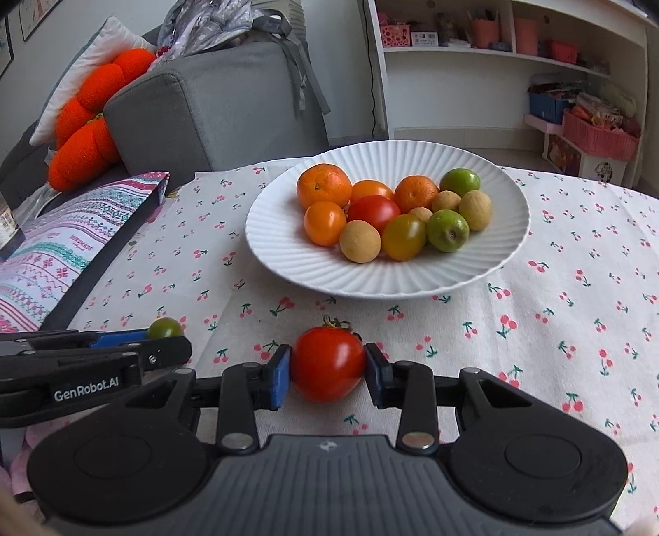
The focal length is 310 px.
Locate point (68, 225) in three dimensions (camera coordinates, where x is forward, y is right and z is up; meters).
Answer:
(0.291, -0.340, 0.072)

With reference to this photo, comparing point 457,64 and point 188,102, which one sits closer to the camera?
point 188,102

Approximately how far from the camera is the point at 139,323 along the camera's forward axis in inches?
8.92

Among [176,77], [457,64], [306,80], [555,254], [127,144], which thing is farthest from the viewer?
[457,64]

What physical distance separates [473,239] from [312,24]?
43.83 inches

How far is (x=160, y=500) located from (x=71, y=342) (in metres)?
0.178

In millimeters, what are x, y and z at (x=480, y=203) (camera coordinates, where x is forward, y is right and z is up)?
(178, 100, 50)

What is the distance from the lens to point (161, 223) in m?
0.348

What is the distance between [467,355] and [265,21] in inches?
31.91

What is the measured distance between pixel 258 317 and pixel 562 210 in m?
0.293

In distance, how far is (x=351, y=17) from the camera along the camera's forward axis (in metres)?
0.793

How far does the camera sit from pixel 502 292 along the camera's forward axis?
7.27 inches

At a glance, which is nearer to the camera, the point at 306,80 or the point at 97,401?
the point at 97,401

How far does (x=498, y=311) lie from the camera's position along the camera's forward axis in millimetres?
175

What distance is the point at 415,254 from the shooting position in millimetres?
190

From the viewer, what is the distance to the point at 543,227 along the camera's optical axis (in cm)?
21.9

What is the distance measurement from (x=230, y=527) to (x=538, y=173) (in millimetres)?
385

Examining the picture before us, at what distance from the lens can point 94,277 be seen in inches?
11.37

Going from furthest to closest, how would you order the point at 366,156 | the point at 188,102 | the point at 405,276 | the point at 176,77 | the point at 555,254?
1. the point at 188,102
2. the point at 176,77
3. the point at 366,156
4. the point at 555,254
5. the point at 405,276

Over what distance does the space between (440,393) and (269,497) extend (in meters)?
0.067

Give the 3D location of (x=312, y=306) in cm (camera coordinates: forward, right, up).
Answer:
(20.6, -1.0, -1.7)

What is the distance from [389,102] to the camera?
720 millimetres

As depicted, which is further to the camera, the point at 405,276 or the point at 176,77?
the point at 176,77
